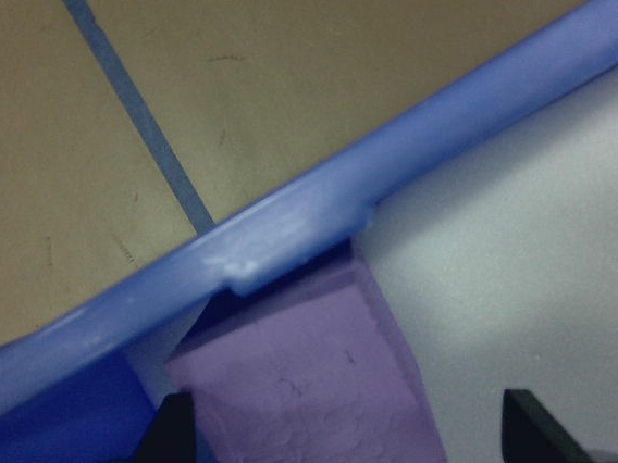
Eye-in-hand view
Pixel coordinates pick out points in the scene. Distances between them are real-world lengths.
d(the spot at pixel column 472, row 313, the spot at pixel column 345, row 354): 8.1 cm
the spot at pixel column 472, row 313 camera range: 19.6 cm
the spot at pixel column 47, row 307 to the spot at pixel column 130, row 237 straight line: 5.8 cm
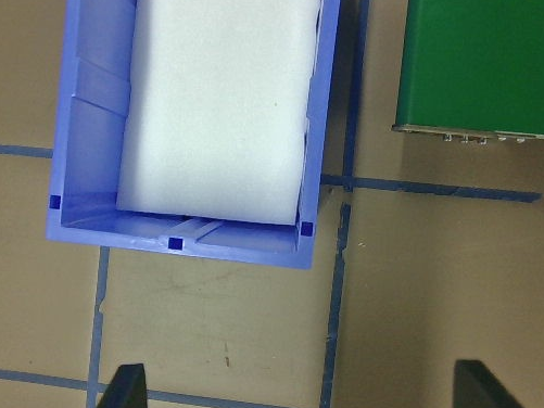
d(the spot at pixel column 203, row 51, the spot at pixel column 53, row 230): 21.5 cm
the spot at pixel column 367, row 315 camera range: 50.4 cm
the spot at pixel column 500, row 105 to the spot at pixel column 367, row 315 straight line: 23.0 cm
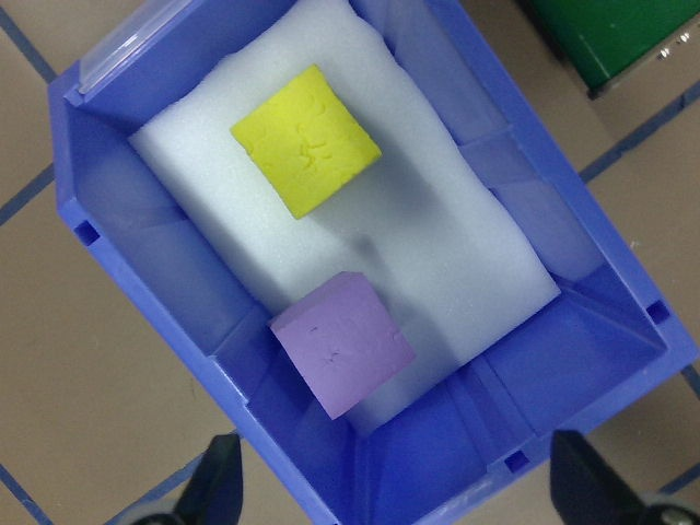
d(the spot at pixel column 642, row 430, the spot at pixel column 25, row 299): 46.9 cm
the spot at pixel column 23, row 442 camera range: 39.2 cm
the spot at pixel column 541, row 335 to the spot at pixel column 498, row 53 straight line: 19.2 cm
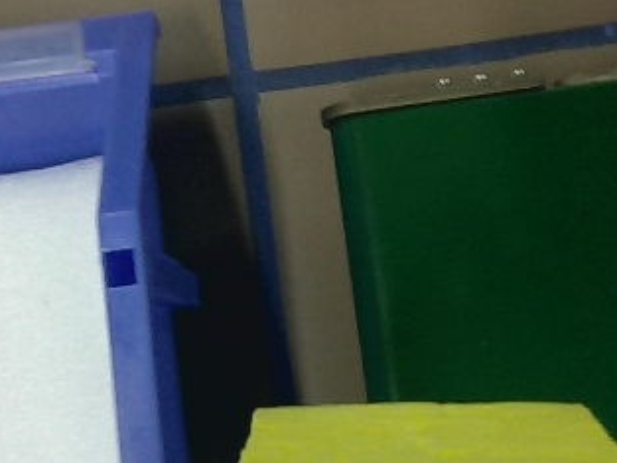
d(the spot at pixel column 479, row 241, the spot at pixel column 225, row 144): 12.7 cm
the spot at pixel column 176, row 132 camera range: 39.0 cm
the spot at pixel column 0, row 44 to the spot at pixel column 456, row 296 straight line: 18.4 cm
